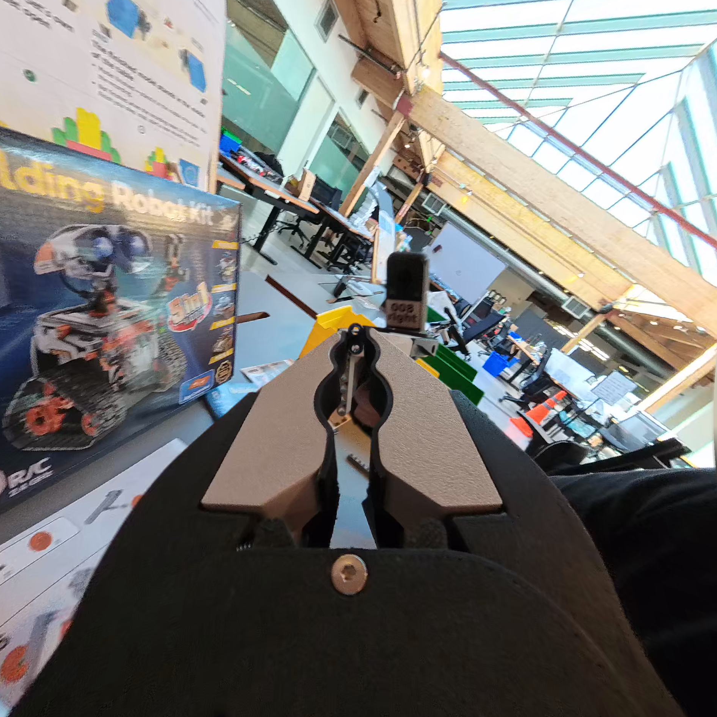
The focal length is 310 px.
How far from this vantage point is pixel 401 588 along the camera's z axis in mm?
48

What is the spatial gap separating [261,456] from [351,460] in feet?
1.36

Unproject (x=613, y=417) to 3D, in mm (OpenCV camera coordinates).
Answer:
(3624, 856, 4356)

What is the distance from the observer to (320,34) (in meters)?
4.86

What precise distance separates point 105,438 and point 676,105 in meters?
7.80

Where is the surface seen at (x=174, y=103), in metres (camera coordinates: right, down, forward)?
(-0.188, -0.259, 0.315)

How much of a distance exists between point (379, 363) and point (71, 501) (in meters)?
0.29

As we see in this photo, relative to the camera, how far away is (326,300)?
1080 millimetres

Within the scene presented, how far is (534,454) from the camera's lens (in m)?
1.45

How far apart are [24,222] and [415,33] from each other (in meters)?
6.59

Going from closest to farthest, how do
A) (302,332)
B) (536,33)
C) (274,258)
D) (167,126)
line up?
(167,126) → (302,332) → (274,258) → (536,33)

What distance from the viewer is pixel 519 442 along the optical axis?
3.60 m

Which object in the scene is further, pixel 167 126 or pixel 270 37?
pixel 270 37

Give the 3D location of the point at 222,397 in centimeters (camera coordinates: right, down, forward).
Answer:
(-18.2, 5.3, 41.0)

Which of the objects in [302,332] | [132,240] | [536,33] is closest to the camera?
[132,240]

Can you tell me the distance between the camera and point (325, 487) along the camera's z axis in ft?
0.24

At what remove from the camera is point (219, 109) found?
0.37m

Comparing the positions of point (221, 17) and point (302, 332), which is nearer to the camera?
point (221, 17)

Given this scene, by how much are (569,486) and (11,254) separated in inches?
21.97

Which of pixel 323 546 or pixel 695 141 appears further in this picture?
pixel 695 141

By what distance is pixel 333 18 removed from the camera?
4.86 metres

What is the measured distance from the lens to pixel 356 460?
46.4cm

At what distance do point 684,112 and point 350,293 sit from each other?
693.0 centimetres
